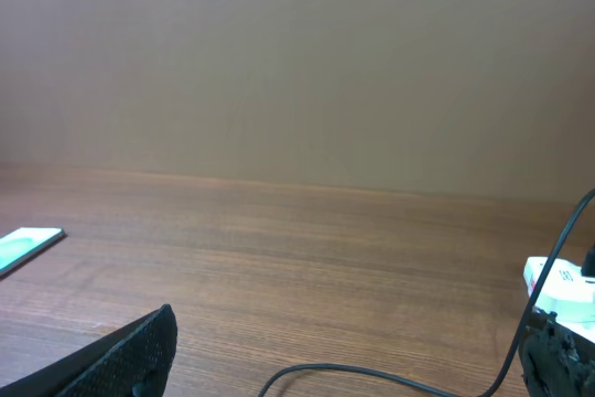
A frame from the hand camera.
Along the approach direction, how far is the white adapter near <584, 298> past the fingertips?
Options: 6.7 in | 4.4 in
6.7 in
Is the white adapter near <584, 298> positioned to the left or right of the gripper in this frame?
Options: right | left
right
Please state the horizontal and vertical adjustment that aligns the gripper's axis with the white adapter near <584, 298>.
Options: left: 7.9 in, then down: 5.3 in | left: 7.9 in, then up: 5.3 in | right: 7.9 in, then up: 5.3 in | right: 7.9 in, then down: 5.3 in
right: 7.9 in, then down: 5.3 in
